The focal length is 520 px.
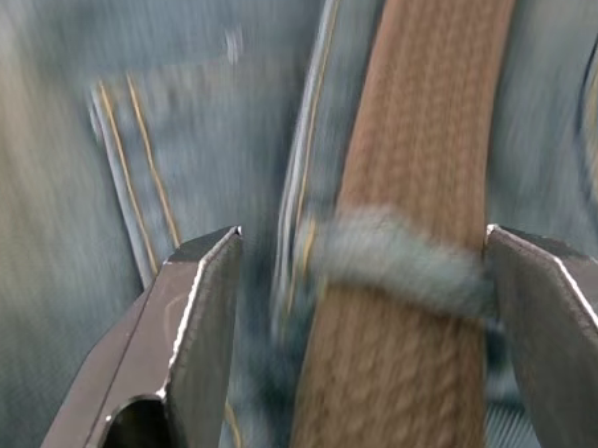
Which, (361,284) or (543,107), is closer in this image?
(361,284)

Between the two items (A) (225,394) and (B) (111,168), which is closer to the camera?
(A) (225,394)

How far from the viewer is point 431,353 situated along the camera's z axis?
0.090 metres

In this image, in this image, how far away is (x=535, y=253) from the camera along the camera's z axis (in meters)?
0.081

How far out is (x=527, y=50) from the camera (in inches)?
5.07

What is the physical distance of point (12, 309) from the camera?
9.3 cm

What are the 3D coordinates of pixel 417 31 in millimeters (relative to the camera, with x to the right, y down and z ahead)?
(26, -43, 114)

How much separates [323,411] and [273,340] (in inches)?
0.75

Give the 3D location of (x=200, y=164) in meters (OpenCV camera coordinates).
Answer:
(-0.021, -0.013, 0.111)

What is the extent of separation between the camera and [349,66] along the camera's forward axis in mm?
113

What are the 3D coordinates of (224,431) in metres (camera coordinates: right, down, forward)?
(-0.013, 0.038, 0.096)

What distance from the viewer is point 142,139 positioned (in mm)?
110

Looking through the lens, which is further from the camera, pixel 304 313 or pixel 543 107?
pixel 543 107

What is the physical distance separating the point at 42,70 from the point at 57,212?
0.032 meters

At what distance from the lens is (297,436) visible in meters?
0.088

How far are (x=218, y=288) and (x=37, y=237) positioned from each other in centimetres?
4.2

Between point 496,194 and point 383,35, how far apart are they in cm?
4.4

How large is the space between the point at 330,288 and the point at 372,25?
0.193ft

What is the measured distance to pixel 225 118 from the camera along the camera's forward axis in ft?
0.376

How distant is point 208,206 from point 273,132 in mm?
22

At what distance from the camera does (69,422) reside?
0.060 meters
